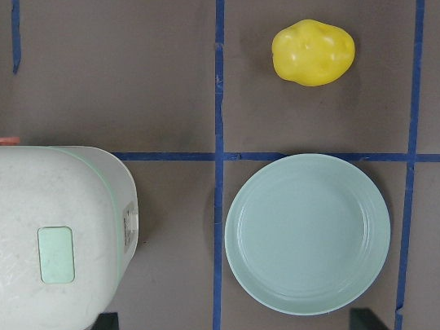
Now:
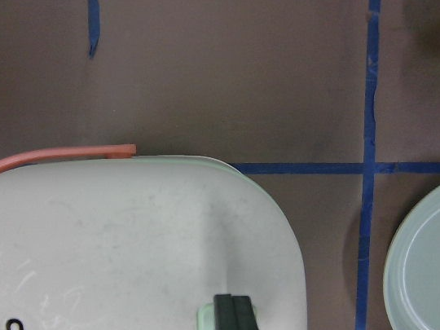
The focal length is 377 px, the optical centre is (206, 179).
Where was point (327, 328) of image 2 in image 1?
[193, 274]
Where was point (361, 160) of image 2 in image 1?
[213, 151]
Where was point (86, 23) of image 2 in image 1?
[11, 48]
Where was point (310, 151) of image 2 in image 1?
[177, 144]
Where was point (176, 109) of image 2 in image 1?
[78, 112]
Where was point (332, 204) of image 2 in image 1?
[193, 183]
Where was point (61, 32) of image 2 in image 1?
out of view
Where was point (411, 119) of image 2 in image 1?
[248, 121]
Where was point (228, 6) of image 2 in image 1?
[114, 38]
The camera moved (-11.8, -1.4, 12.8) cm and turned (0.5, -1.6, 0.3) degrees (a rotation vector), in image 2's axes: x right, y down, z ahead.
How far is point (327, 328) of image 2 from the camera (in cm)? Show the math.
Match in image 1: (193, 274)
Lens distortion: small
Without the rotation = (193, 274) rotated by (-0.5, 1.6, -0.3) degrees = (204, 277)
Parallax in x = 204 - 327 = -123 px
Pixels from centre = 204 - 206 = -2 px
Depth = (focal length · move right - pixels from centre · move ahead) / parallax = (377 · (-11.8) - (-2) · 12.8) / (-123) = (-4448.6 - (-25.6)) / (-123) = -4423 / (-123) = 36.0 cm
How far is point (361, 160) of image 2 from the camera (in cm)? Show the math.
Match in image 1: (213, 151)
Lens distortion: small
Without the rotation = (213, 151) rotated by (-0.5, 1.6, -0.3) degrees = (223, 154)
Parallax in x = 223 - 361 = -138 px
Pixels from centre = 223 - 206 = 17 px
Depth = (focal length · move right - pixels from centre · move ahead) / parallax = (377 · (-11.8) - 17 · 12.8) / (-138) = (-4448.6 - 217.6) / (-138) = -4666.2 / (-138) = 33.8 cm
